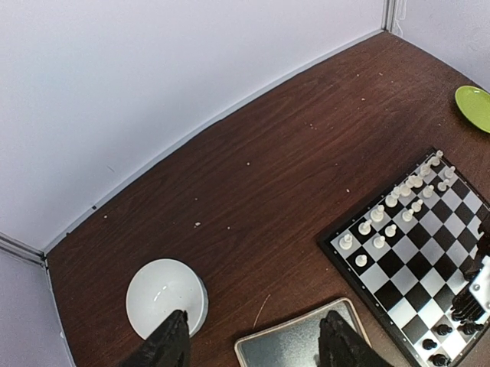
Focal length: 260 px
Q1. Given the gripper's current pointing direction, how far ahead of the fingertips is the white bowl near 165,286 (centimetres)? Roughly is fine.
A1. ~19 cm

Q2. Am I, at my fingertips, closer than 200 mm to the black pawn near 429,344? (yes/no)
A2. no

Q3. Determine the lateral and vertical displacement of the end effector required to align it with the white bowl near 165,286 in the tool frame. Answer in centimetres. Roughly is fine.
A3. left 13 cm and down 18 cm

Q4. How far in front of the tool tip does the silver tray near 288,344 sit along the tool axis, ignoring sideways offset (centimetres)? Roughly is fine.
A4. ~13 cm

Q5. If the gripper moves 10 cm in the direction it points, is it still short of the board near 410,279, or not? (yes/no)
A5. yes

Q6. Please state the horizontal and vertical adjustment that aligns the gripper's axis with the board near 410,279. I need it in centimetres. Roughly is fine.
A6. right 22 cm and down 15 cm

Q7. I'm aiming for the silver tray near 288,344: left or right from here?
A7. right

